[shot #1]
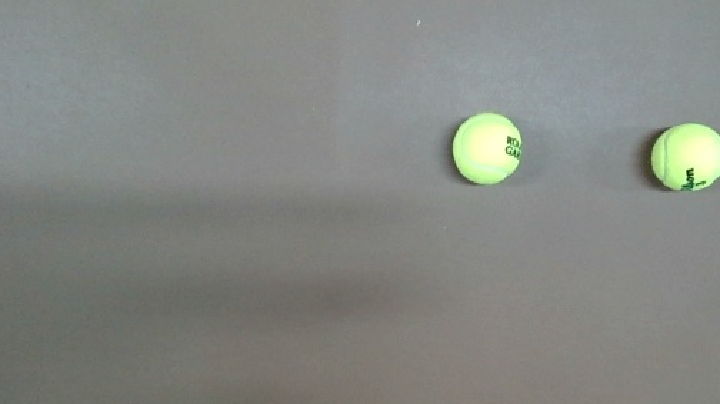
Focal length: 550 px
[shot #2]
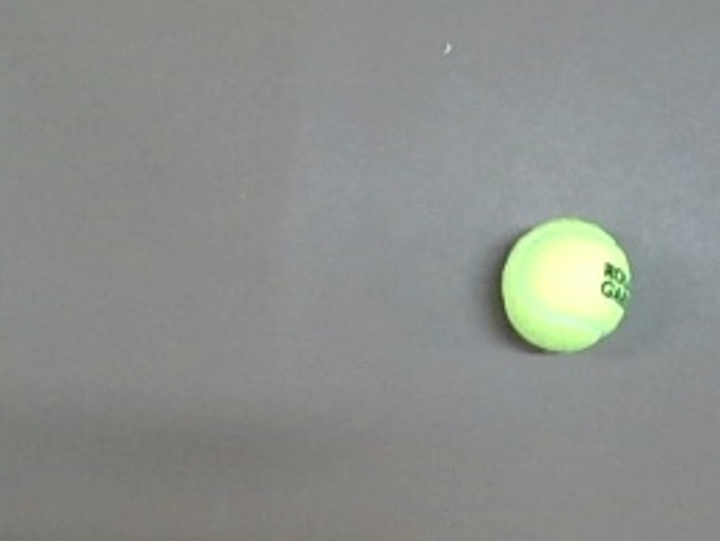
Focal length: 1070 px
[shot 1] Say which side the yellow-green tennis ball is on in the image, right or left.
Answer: right
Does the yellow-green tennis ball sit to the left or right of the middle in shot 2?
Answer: right
